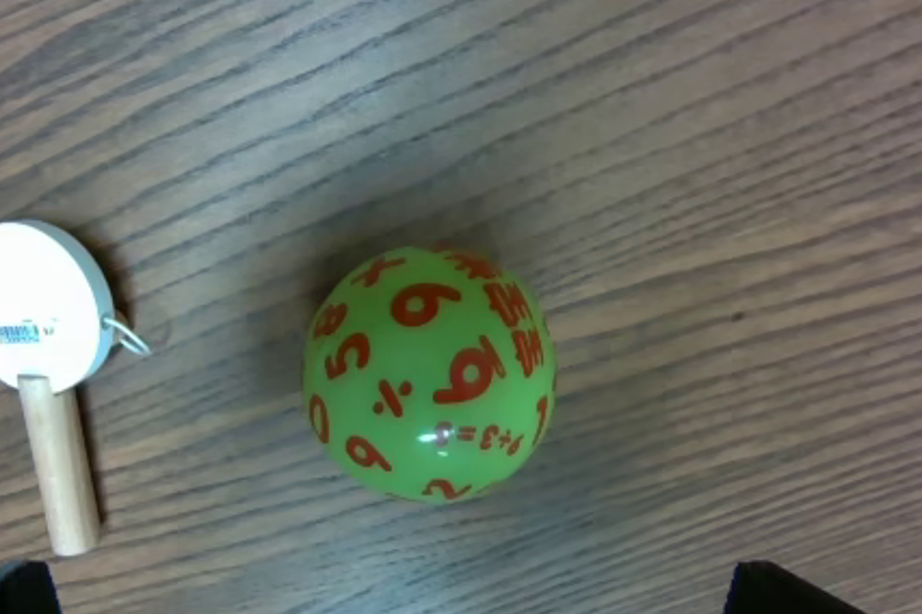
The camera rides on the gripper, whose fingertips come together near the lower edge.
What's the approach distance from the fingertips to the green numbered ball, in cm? 6.5 centimetres.
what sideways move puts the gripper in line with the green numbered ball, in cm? Right 1.1 centimetres.
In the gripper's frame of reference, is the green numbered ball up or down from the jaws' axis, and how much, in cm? Up 0.5 centimetres.
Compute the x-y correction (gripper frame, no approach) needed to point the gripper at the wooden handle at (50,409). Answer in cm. Left 9.7 centimetres and down 3.2 centimetres.
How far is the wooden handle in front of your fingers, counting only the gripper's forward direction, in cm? 10.7 centimetres.
